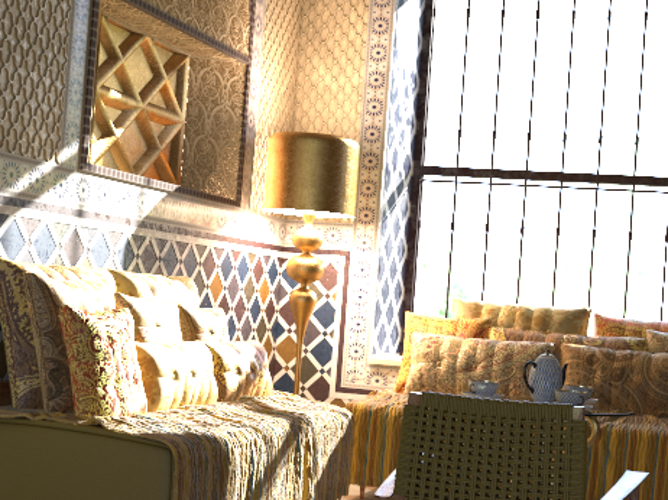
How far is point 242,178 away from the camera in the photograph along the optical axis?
34.1ft

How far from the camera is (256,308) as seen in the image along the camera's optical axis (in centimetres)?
1089

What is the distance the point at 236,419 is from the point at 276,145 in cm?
324

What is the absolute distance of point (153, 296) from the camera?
853 cm

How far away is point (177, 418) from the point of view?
7.36m

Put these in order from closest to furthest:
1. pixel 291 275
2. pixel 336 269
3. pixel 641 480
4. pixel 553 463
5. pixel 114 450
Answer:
pixel 553 463 < pixel 641 480 < pixel 114 450 < pixel 291 275 < pixel 336 269

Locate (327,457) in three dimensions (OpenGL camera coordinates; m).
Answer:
(-0.04, -1.41, -8.68)

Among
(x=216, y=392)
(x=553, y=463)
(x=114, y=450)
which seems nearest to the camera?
(x=553, y=463)

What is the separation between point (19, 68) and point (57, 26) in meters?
0.47

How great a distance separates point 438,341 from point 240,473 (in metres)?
3.25

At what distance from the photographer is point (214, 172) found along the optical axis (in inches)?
402

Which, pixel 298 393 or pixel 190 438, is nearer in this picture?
pixel 190 438

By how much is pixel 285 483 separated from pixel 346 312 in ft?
11.2

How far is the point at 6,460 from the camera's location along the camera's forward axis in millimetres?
6849

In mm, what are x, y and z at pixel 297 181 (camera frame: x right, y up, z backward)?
(-280, 536, -10170)

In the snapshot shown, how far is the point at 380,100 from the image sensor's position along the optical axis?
36.7ft

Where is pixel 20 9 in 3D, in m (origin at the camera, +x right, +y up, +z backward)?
(-1.73, 1.33, -7.41)

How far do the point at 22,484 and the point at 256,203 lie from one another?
14.4ft

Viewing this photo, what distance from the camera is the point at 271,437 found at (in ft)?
25.2

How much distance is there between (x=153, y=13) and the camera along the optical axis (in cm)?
885

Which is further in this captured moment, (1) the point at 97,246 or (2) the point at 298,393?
(2) the point at 298,393

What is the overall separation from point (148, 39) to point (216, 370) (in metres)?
2.55

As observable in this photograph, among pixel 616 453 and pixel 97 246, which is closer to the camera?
pixel 97 246
